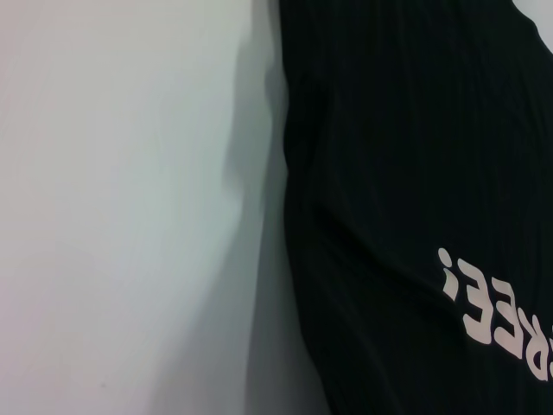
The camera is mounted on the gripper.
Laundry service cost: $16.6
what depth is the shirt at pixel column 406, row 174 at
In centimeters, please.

About 33.8 cm from the camera.

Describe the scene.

A dark piece of fabric, probably a shirt, lies in soft folds on a plain white surface. Pale, bold lettering is partly visible near the lower right edge, and a soft shadow falls beside the fabric.

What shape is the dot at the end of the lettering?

The dot is roughly round.

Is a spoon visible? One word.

No

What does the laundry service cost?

It costs $16.6.

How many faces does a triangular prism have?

A triangular prism has five faces.

